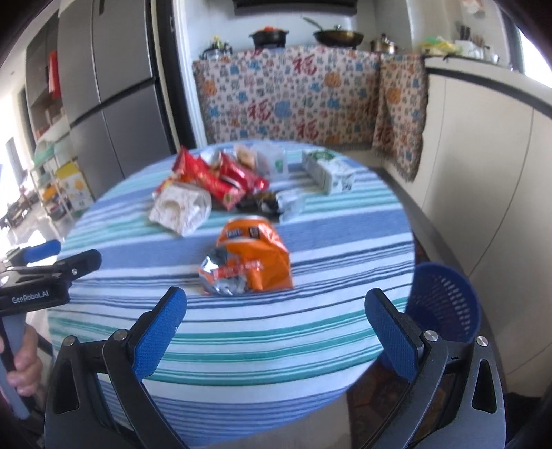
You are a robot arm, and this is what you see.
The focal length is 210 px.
Operator: Tell me the distance between the camera and the spot at pixel (113, 246). I need it in mm. Roughly is fine. Format: JSON
Robot: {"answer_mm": 234}
Operator: Please report the distance between the lens and the spot at pixel (244, 222). I need it in mm. Roughly is fine. Format: JSON
Robot: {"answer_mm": 193}
Operator: Compared to the spot at pixel (199, 292), how much farther from the lens is the spot at pixel (444, 194) (mm)? Roughly is fine. Format: JSON
Robot: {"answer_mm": 425}
Operator: camera to the spot at pixel (417, 98) distance pls
I need it in mm. Roughly is fine. Format: JSON
Robot: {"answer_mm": 587}
Operator: does the spot at pixel (383, 74) exceed 390 millimeters in distance from the camera
Format: JSON
Robot: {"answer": true}
Operator: I want to know how far the spot at pixel (400, 119) is from the camera. I need it in mm. Roughly is fine. Format: JSON
Robot: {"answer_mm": 732}
